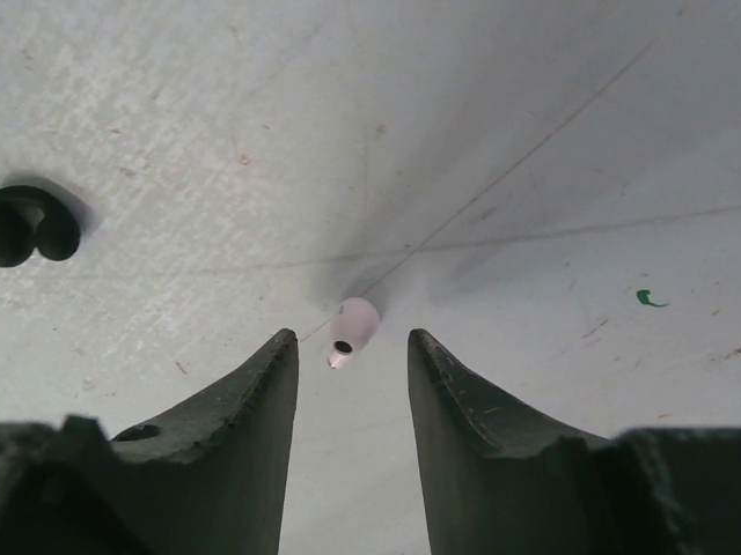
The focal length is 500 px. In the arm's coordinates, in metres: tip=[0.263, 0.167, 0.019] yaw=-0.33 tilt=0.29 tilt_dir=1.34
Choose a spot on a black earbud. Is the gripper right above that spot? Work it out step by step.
Black earbud: pixel (9, 230)
Spot straight below the gripper: (351, 322)
Error right in the image ≈ -0.094 m
Error up in the image ≈ 0.034 m
Image right, in the arm's axes = (cos(yaw), sin(yaw)) = (cos(-0.33), sin(-0.33)) = (0.946, -0.324)
Image up, in the arm's axes = (-sin(yaw), cos(yaw)) = (0.324, 0.946)
Move = error right × image right + error up × image up = -0.094 × (0.946, -0.324) + 0.034 × (0.324, 0.946) = (-0.078, 0.063) m
Goal = tip + move = (0.263, 0.167) + (-0.078, 0.063) = (0.185, 0.230) m
Distance to move = √((-0.078)² + 0.063²) = 0.100 m
Lined up (within 0.02 m)? 0.100 ≥ 0.02, so no
